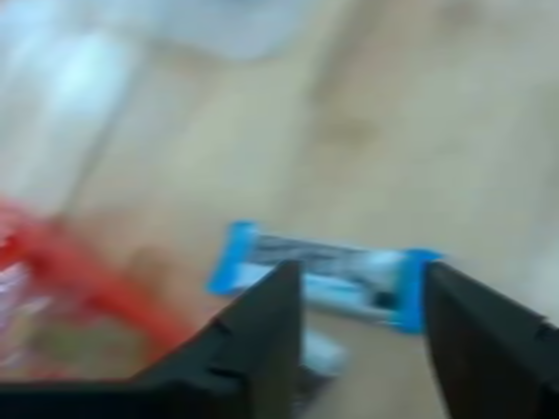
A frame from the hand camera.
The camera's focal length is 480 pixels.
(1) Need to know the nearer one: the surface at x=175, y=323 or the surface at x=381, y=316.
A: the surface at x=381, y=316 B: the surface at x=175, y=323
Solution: A
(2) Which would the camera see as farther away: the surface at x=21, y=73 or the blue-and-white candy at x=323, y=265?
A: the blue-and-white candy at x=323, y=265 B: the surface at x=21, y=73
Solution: B
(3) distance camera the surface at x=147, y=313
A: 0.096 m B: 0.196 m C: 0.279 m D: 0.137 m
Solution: B
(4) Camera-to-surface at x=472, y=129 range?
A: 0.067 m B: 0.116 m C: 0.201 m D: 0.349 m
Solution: C
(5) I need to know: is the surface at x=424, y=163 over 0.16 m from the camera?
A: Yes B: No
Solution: A
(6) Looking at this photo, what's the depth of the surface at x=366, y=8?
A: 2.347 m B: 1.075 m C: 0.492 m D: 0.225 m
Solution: D
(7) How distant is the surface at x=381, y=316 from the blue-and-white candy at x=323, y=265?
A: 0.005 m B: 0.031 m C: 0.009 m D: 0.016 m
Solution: B
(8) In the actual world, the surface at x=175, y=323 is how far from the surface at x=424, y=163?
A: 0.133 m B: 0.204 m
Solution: A
